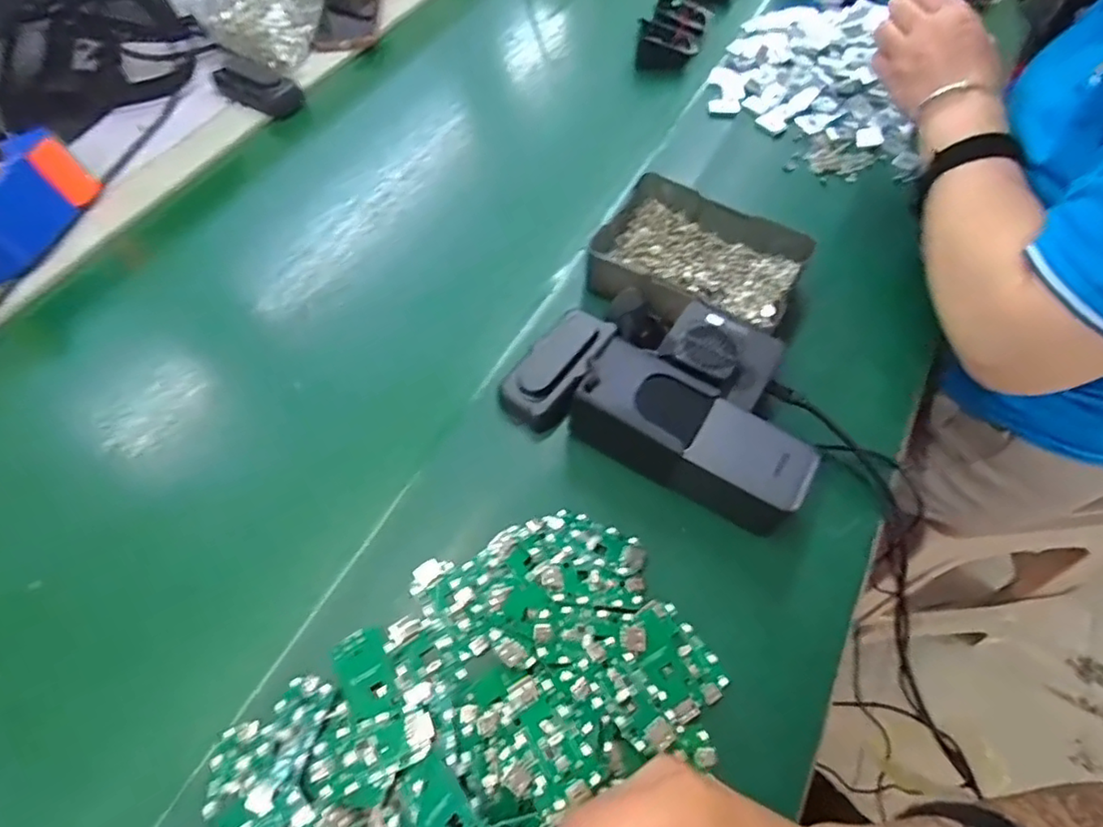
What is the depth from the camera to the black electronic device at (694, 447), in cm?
40.2
